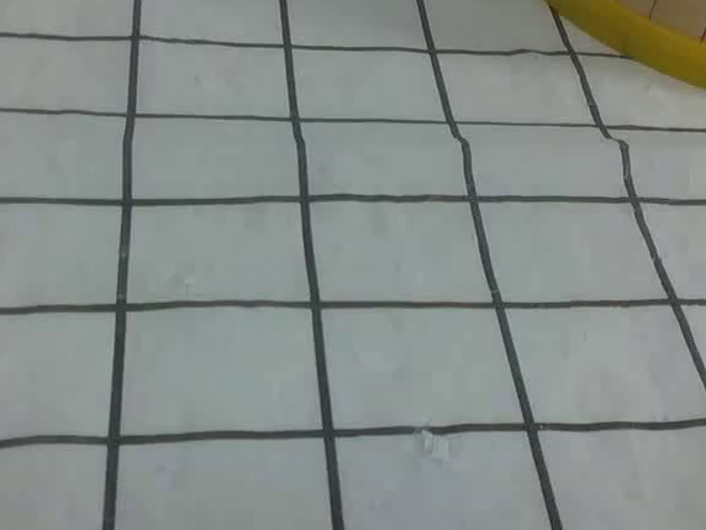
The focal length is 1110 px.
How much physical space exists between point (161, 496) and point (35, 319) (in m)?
0.06

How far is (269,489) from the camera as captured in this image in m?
0.25

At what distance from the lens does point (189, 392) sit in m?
0.26

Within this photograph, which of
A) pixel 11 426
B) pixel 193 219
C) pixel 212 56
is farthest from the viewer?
pixel 212 56

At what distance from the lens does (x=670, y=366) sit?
11.30 inches

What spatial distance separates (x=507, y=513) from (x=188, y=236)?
113 millimetres

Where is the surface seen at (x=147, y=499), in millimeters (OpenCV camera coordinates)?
(-44, 51, 240)

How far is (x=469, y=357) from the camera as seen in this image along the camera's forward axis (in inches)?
11.05

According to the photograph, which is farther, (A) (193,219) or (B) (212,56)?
(B) (212,56)

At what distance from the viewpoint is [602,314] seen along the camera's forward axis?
11.71 inches

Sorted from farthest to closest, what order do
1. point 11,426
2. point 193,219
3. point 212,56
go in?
point 212,56 → point 193,219 → point 11,426

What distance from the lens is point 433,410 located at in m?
0.27

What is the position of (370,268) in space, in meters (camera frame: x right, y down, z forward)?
(0.005, 0.001, 0.299)

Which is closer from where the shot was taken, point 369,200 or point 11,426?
point 11,426

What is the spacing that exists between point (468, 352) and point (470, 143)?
0.282ft

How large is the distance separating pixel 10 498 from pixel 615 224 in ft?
0.60

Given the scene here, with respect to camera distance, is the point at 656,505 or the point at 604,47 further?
the point at 604,47

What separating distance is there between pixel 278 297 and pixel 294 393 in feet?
0.10

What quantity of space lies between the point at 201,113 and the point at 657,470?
0.554 feet

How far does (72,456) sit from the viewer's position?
24.6cm

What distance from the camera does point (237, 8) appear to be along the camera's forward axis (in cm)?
38.2

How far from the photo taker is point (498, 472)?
0.26 m

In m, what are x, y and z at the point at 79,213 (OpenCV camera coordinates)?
(-0.073, -0.014, 0.301)
